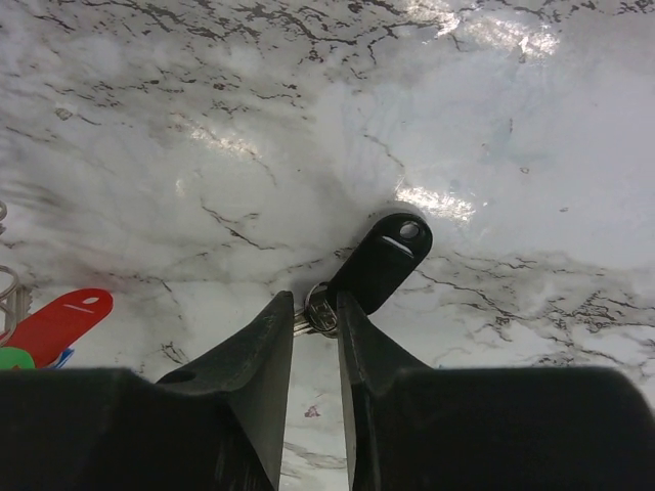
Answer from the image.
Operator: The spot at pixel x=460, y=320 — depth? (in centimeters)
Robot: About 15.9 cm.
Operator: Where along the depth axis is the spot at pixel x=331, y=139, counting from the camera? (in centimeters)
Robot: About 12.6 cm.
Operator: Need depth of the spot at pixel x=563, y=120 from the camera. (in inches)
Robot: About 4.7 in.
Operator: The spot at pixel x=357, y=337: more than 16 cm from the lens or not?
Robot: No.
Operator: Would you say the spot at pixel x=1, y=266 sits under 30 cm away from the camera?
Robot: Yes.
